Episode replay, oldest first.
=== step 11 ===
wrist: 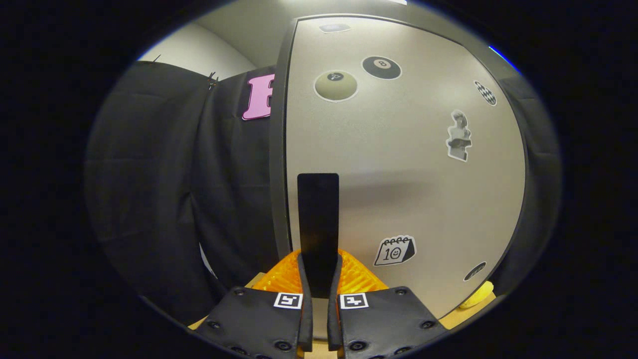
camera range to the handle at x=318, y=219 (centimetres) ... 11
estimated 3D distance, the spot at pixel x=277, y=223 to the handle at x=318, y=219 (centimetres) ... 6
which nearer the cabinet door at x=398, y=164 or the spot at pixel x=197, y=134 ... cabinet door at x=398, y=164
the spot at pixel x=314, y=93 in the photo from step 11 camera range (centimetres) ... 14
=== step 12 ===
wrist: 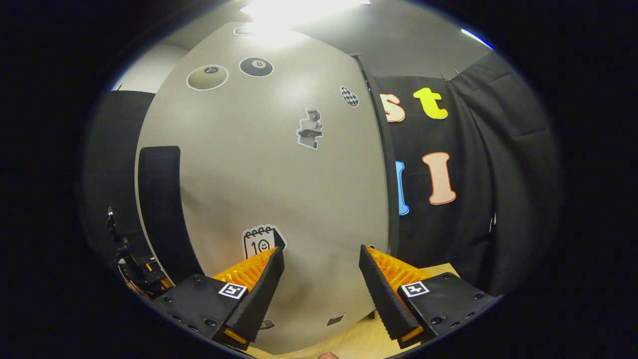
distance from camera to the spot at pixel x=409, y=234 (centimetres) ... 70
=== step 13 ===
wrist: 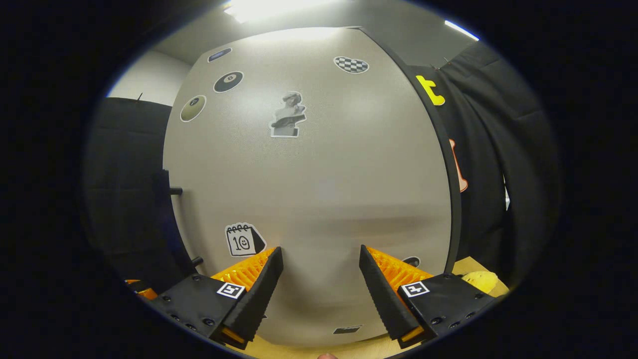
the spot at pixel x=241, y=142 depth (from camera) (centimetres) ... 14
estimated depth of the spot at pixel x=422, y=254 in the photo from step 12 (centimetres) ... 67
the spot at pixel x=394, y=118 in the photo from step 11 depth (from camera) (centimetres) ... 13
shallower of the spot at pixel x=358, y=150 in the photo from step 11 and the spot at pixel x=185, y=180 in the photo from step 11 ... spot at pixel x=358, y=150 in the photo from step 11
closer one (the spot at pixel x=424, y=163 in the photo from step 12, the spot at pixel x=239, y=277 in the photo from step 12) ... spot at pixel x=239, y=277 in the photo from step 12
